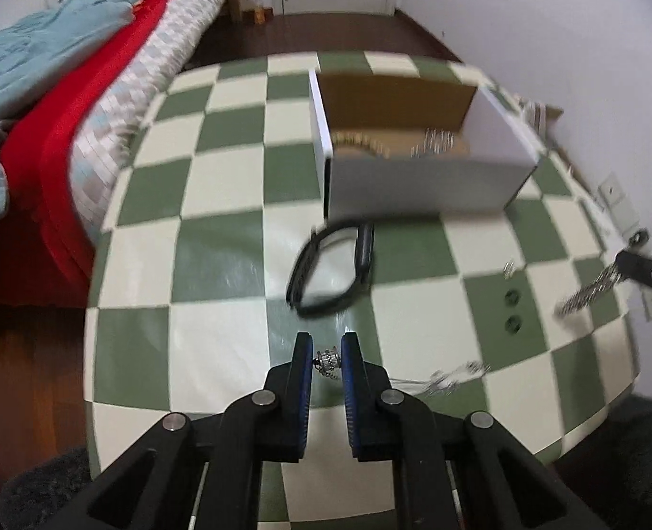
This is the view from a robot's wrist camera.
Prompt: How far does the spot at (87,340) lie from the point of view of this shot?
Response: 17.8 cm

Prompt: The spot at (533,303) further away than the spot at (117,146)? Answer yes or no.
Response: no

Prompt: Give me the depth of the spot at (309,157).
Response: 26.4 cm

Prompt: What distance is the spot at (416,184) from the camera at?
Response: 20.2 cm

